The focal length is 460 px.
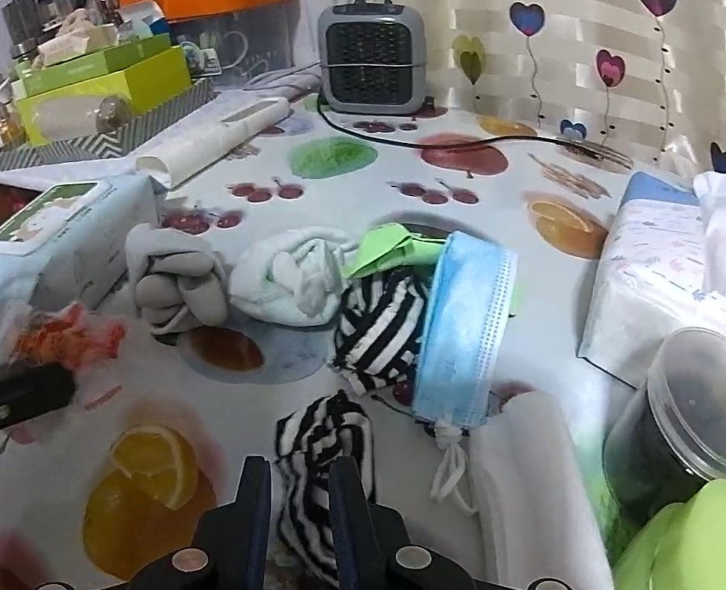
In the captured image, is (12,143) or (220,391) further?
(12,143)

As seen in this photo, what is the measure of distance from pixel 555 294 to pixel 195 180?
12.53 inches

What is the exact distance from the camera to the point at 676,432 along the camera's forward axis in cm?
12.7

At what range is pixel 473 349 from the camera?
186 millimetres

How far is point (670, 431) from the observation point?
0.426 feet

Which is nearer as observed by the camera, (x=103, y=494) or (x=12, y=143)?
(x=103, y=494)

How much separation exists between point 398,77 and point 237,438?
1.392 ft

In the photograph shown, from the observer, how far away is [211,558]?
0.07 meters

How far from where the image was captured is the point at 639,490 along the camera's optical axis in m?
0.15

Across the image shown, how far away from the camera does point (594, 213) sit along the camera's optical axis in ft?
1.11

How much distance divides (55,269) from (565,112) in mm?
598

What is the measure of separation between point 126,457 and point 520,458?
0.568ft

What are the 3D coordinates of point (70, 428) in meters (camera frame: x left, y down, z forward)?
(0.150, 0.066, 0.193)

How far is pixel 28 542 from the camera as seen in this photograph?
0.467 feet

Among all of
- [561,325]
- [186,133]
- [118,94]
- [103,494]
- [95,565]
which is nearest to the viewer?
[95,565]

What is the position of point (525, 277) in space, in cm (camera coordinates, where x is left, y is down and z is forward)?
(-10.2, -1.3, 27.4)

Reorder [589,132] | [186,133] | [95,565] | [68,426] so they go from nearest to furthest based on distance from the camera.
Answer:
1. [95,565]
2. [68,426]
3. [186,133]
4. [589,132]

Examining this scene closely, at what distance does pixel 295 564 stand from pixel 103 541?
0.280 ft

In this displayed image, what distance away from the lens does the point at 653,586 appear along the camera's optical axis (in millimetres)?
96

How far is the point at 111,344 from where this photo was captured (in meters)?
0.17

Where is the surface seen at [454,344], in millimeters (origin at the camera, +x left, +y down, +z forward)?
(-38, 20, 186)

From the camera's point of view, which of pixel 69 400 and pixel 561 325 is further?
pixel 561 325

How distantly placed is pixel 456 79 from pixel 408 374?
21.31 inches
